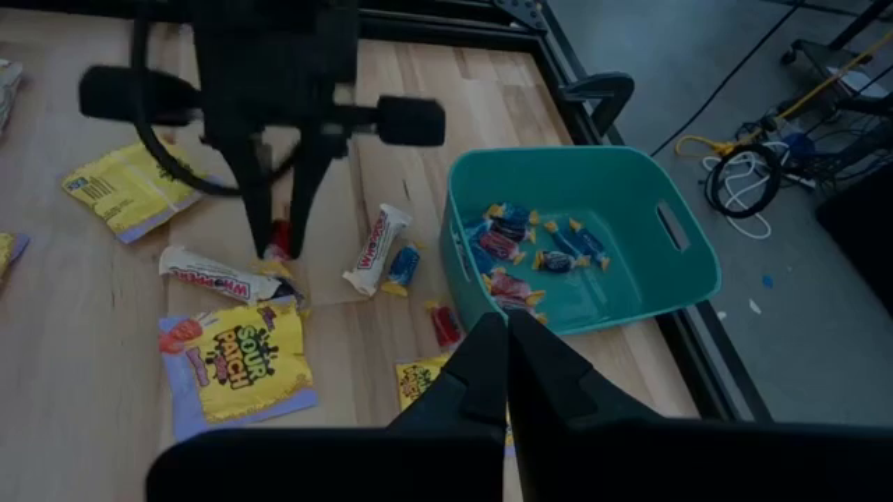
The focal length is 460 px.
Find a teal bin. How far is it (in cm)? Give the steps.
Pixel: (603, 186)
Edges: (576, 146), (582, 331)
Size in pixels = √((582 − 576)² + (331 − 146)²) = 185 px
Actual size ≈ 15.5 cm
Distance from the camera = focal length × actual size / size in pixels = 460 × 15.5 / 185 = 38.5 cm
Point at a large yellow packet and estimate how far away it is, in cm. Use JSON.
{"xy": [416, 374], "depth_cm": 31.6}
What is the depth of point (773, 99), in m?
2.445
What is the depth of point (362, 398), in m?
0.306
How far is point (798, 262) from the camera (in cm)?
181.0
